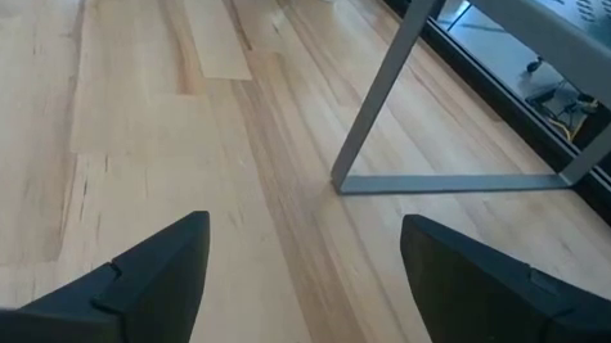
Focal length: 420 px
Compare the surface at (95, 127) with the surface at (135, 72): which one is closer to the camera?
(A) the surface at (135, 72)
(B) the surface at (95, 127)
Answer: B
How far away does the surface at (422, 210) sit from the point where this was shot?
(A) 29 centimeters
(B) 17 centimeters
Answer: A
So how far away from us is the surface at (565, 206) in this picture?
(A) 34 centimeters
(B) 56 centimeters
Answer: A
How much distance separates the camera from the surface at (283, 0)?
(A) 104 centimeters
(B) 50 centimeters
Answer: B
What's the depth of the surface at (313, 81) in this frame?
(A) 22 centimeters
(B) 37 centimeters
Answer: B
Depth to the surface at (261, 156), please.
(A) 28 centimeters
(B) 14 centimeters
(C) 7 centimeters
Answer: A
